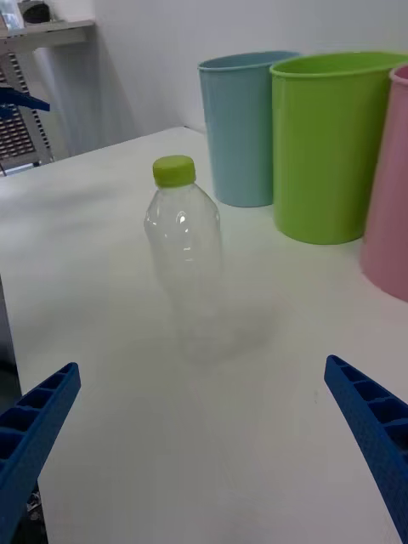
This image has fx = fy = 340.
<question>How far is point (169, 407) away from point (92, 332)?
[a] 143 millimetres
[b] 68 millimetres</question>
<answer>[a]</answer>
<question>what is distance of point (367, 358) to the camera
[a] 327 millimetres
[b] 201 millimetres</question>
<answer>[a]</answer>
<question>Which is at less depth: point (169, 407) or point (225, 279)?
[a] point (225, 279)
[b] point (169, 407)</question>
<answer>[b]</answer>
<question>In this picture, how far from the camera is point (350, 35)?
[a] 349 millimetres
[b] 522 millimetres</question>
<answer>[b]</answer>
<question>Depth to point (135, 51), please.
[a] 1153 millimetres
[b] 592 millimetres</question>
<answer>[a]</answer>
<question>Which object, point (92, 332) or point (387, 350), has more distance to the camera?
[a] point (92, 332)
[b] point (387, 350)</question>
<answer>[a]</answer>
